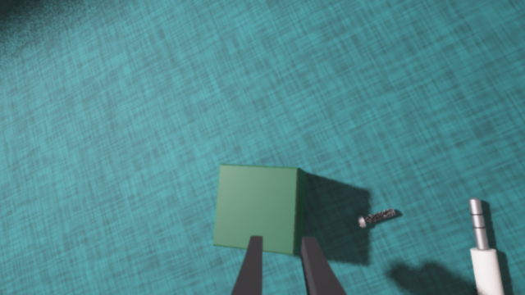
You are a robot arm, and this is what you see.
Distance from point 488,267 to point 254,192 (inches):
5.5 inches
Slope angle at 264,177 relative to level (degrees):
0 degrees
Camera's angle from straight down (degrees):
16 degrees
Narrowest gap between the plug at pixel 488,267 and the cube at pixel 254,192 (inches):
3.9 inches
